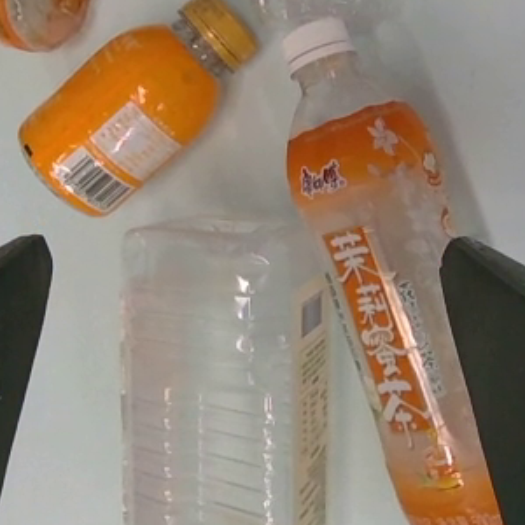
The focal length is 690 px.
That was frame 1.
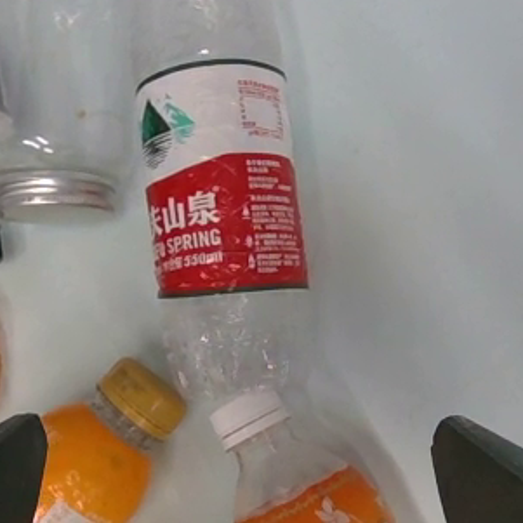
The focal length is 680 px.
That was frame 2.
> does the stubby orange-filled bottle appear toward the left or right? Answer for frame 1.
left
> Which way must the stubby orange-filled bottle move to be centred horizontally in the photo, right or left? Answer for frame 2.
right
